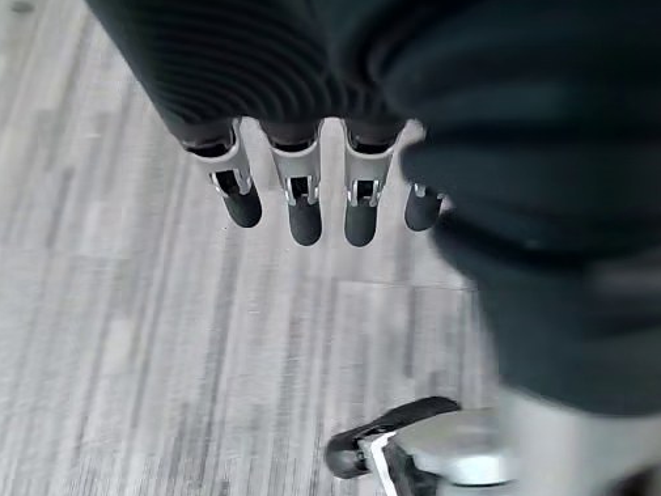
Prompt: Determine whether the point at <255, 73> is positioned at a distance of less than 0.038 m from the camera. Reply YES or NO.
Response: NO

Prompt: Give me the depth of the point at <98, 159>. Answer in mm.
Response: 643 mm, roughly.

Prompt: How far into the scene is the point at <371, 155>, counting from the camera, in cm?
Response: Maybe 13.2 cm.

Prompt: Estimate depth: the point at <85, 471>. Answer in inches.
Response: The depth is 19.5 in.

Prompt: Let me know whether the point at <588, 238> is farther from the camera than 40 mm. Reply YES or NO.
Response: YES

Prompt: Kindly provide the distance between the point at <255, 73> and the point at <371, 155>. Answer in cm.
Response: About 5.7 cm, straight-line.

